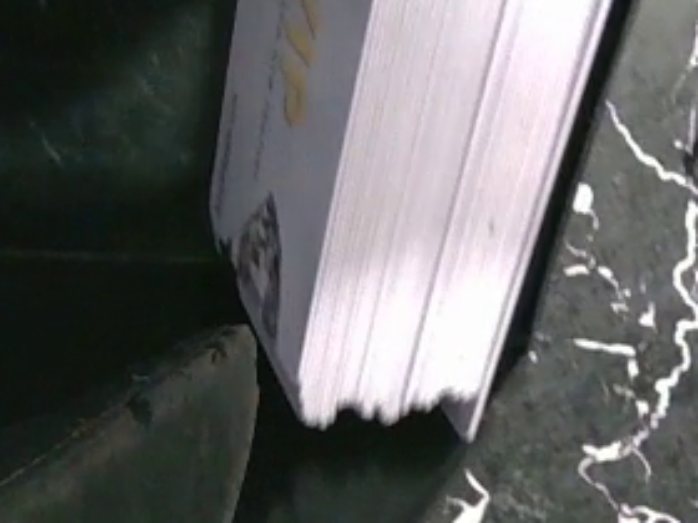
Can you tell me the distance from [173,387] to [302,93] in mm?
52

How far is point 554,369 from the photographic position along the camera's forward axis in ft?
0.840

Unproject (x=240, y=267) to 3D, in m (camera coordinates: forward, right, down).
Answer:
(0.193, -0.017, 0.001)

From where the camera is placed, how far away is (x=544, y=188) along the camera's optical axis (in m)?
0.158

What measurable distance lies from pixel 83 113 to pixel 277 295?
2.09 inches

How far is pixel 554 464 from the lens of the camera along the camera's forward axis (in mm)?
275

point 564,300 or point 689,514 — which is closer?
point 564,300

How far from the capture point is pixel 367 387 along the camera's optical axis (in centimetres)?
17.3

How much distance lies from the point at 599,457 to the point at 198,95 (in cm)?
14.3

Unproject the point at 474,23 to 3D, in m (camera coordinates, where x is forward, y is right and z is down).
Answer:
(0.141, 0.017, -0.031)

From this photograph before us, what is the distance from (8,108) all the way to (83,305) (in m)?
0.037

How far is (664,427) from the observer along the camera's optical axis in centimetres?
27.6

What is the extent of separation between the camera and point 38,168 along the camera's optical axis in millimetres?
206

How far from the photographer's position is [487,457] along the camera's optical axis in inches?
10.57

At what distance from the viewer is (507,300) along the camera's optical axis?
0.555 feet

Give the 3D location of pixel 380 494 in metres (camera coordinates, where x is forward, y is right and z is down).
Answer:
(0.172, 0.006, 0.036)

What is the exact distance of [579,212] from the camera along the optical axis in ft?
0.761
